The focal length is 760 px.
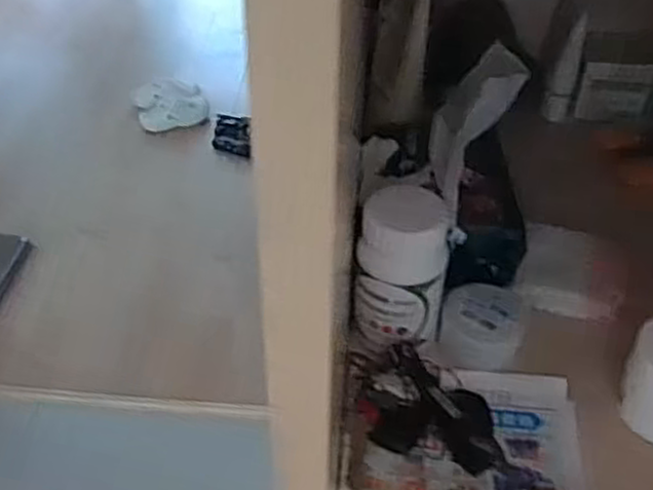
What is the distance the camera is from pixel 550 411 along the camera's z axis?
49.6cm

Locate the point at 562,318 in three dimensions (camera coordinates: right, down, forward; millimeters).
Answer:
(164, 52, 538)

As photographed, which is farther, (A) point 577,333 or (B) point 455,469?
(A) point 577,333

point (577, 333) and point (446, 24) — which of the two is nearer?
point (577, 333)

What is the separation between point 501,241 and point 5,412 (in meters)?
1.888

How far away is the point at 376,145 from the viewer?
1.927 feet

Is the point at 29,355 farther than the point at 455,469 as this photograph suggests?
Yes

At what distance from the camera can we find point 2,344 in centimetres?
203.8

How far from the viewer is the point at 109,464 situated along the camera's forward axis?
1600 millimetres

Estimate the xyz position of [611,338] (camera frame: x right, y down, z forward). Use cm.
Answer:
(19.6, 6.4, 53.2)

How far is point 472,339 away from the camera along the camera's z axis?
0.515 meters

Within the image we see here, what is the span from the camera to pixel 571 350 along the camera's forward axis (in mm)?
530

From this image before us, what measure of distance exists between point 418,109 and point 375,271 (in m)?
0.200

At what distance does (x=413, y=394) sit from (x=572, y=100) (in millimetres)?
390

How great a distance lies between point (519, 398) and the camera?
0.504m

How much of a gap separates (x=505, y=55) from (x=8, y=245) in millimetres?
1765

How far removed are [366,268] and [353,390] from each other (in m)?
0.080

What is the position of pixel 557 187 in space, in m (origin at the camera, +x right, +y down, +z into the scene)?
(0.197, -0.049, 0.661)

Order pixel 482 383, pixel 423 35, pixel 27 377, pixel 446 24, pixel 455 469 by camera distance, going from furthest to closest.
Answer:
pixel 27 377 > pixel 446 24 > pixel 423 35 > pixel 482 383 > pixel 455 469

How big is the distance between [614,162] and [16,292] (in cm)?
178.6

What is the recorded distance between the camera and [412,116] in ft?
2.070

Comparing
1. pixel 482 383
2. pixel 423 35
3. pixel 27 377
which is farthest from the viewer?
pixel 27 377

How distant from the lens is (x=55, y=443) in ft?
5.107
